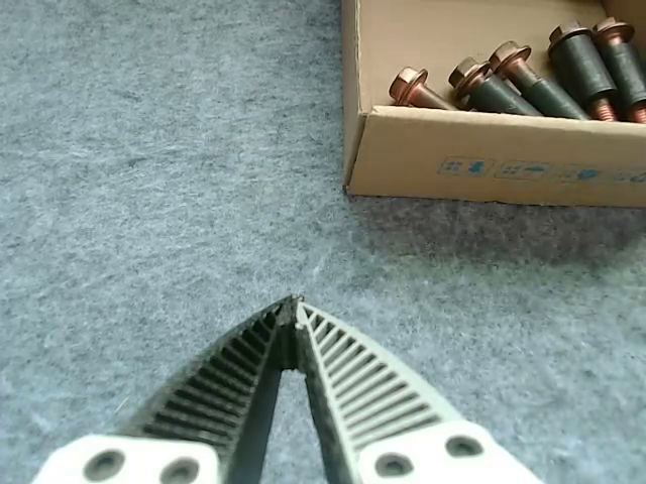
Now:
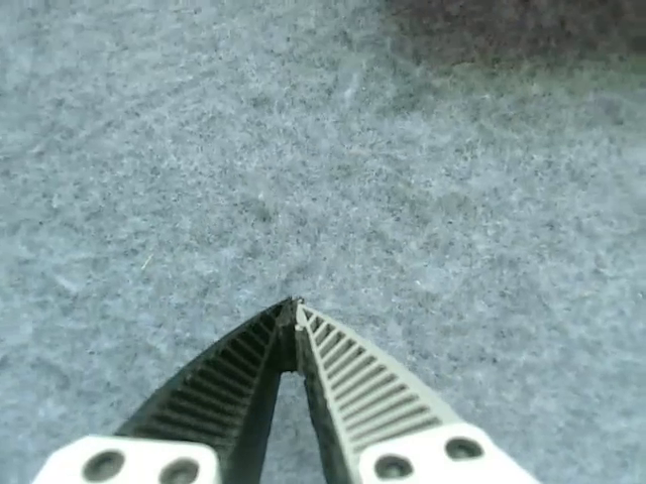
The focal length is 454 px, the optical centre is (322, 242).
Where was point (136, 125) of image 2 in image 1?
[134, 281]
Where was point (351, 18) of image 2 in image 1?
[322, 212]
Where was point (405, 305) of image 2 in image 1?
hidden
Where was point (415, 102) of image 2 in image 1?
[369, 282]
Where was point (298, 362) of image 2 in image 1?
on the gripper
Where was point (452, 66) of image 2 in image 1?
[399, 256]
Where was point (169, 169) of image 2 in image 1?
[156, 322]
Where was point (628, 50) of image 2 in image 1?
[532, 256]
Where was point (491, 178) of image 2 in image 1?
[429, 350]
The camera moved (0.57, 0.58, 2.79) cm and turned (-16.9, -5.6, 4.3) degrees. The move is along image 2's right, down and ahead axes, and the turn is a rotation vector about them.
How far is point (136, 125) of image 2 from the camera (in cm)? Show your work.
In image 1: (134, 281)
Lens distortion: small
With the camera's turn undone = (134, 281) rotated by (16.9, 5.6, -4.3) degrees = (180, 159)
Disparity in x = 180 - 136 = 44 px
Pixels from centre = 180 - 322 = -142 px
Depth = (focal length * move right - pixels from centre * move ahead) / disparity = (454 * 0.57 - (-142) * 2.79) / 44 = (258.78 - (-396.18)) / 44 = 654.96 / 44 = 14.9 cm
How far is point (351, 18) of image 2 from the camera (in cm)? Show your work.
In image 1: (322, 212)
Lens distortion: small
With the camera's turn undone = (322, 212) rotated by (16.9, 5.6, -4.3) degrees = (361, 68)
Disparity in y = 68 - 18 = 50 px
Pixels from centre = 68 - 242 = -174 px
Depth = (focal length * move down - pixels from centre * move ahead) / disparity = (454 * 0.58 - (-174) * 2.79) / 50 = (263.32 - (-485.46)) / 50 = 748.78 / 50 = 15.0 cm
